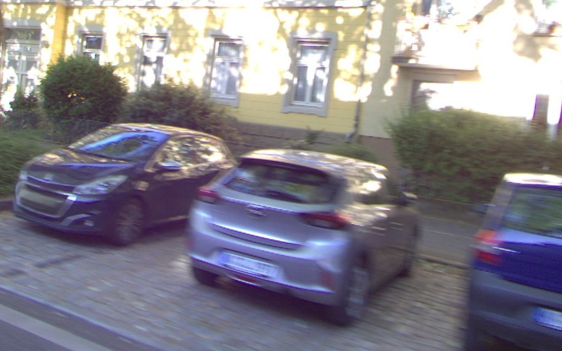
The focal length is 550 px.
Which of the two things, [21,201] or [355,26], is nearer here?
[21,201]

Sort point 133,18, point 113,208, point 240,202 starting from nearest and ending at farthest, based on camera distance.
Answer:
1. point 240,202
2. point 113,208
3. point 133,18

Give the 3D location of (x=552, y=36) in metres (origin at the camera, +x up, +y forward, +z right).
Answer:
(3.48, 15.01, 6.93)

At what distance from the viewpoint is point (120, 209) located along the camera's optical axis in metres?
6.59

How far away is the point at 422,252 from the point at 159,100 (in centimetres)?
1005

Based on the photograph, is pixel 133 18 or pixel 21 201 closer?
pixel 21 201

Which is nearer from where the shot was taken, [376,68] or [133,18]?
[376,68]

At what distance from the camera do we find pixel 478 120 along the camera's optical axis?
44.9 feet

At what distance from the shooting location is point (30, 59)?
856 inches

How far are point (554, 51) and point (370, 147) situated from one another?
17.2ft

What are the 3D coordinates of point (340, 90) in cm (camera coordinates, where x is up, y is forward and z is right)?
(253, 1714, 180)

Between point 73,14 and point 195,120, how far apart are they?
30.7 feet

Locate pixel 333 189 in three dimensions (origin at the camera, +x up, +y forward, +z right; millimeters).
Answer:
(-122, 5075, 456)

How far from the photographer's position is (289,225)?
4.89 metres

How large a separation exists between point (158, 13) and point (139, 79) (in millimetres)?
2524

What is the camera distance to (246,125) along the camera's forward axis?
18.2 metres

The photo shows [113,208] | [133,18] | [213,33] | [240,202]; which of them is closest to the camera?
[240,202]

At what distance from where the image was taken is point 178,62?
1941 cm

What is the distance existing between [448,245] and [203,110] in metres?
9.12

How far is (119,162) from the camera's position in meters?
6.88

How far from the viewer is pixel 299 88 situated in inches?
716

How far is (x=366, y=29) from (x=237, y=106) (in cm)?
482

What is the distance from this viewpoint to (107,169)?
6648 millimetres
